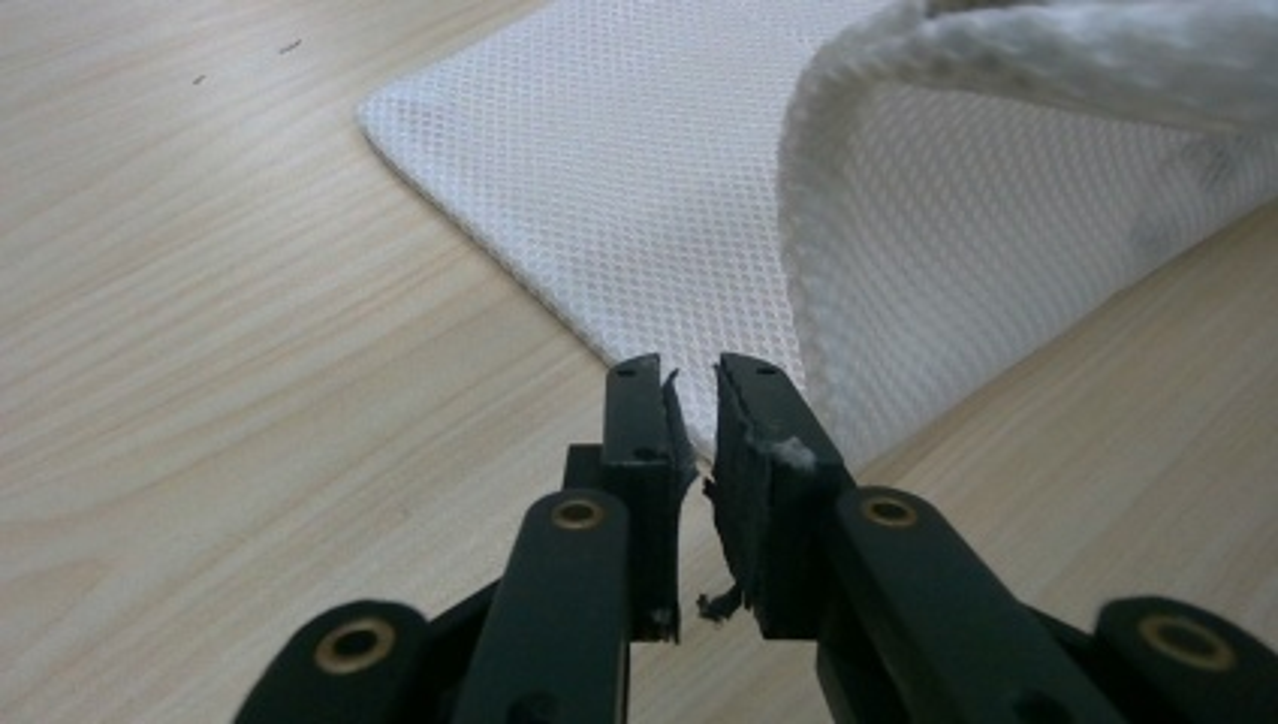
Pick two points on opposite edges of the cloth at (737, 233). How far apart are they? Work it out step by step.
Physical size ~ 21.9 cm
Edges: (471, 233), (1207, 233)
Apparent size = 1207 - 471 = 736 px
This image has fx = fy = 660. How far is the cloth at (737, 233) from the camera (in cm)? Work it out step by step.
Distance from the camera = focal length * physical size / apparent size = 660 * 21.9 / 736 = 19.6 cm
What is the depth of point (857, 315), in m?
0.129
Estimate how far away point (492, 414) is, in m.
0.169
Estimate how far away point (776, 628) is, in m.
0.081
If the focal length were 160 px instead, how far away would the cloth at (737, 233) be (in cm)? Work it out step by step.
Distance from the camera = focal length * physical size / apparent size = 160 * 21.9 / 736 = 4.8 cm
